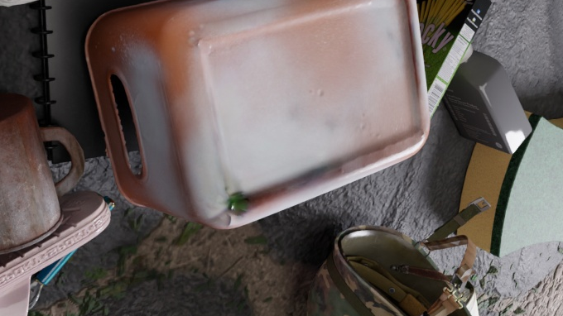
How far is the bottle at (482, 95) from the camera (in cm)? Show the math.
Opposite edges: (466, 57), (514, 153)
Physical size ≈ 12.9 cm
Size in pixels = √((514 − 466)² + (153 − 57)²) = 107 px
Focal length ≈ 760 px
Depth = focal length × physical size / size in pixels = 760 × 12.9 / 107 = 91.6 cm
